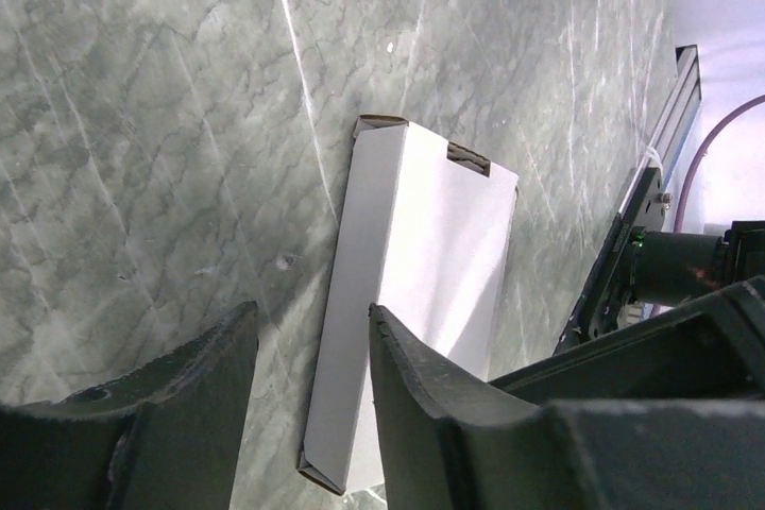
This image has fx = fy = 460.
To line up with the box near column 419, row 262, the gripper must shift right.
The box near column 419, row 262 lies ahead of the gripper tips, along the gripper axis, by 1 inch.
